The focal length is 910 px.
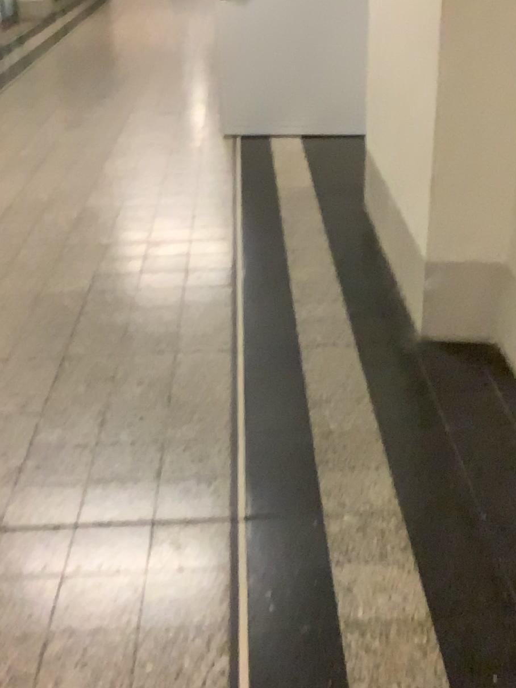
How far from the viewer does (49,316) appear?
3.61 m

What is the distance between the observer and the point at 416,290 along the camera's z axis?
3314 mm

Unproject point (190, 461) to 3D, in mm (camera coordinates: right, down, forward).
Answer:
(-194, 336, 2598)

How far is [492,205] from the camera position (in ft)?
9.84

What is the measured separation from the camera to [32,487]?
2516 mm

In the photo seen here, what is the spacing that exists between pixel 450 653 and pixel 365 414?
1005 millimetres

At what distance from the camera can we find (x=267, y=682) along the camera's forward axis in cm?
183

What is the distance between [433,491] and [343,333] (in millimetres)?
1003

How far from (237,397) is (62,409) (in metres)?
0.56

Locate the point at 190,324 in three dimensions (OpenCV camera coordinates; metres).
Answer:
(-0.26, -0.07, 3.47)

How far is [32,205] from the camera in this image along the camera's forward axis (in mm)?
5009

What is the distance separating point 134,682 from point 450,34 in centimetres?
206

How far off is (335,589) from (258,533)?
0.91 ft

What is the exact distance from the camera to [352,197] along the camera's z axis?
4.85m

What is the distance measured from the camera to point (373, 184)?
13.4 feet

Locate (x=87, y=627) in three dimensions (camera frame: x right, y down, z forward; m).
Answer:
(-0.38, 0.63, 1.99)

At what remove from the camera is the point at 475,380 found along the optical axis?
2.99 meters
